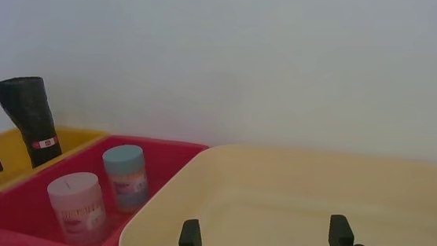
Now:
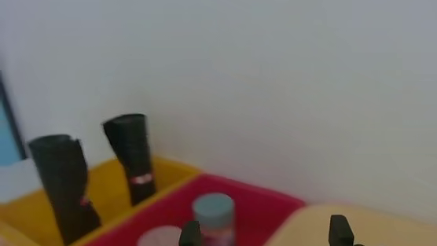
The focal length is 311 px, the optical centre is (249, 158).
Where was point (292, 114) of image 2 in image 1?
[189, 67]
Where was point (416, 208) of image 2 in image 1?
[296, 138]
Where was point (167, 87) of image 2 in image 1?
[62, 51]
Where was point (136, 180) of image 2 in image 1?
[37, 144]
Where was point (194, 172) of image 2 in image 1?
[100, 134]
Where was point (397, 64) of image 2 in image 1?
[268, 17]
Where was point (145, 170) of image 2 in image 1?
[47, 134]
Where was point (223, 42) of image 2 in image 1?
[117, 1]
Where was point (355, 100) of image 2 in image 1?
[240, 50]
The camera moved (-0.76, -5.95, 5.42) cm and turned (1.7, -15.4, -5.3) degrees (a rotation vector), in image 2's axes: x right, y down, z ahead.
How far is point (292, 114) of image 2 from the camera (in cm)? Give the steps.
Match in image 1: (189, 67)
Lens distortion: small
With the camera's turn undone = (189, 67) rotated by (-1.7, 15.4, 5.3) degrees = (281, 77)
Disparity in y = 77 - 114 = -37 px
Pixels from centre = 77 - 158 = -81 px
Depth = (focal length × move down - pixels from centre × move ahead) / disparity = (311 × (-5.95) - (-81) × 5.42) / (-37) = (-1850.45 - (-439.02)) / (-37) = -1411.43 / (-37) = 38.1 cm
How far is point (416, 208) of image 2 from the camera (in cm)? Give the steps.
Match in image 1: (296, 138)
Lens distortion: small
With the camera's turn undone = (296, 138) rotated by (-1.7, 15.4, 5.3) degrees = (389, 155)
Disparity in y = 155 - 208 = -53 px
Pixels from centre = 155 - 158 = -3 px
Depth = (focal length × move down - pixels from centre × move ahead) / disparity = (311 × (-5.95) - (-3) × 5.42) / (-53) = (-1850.45 - (-16.26)) / (-53) = -1834.19 / (-53) = 34.6 cm
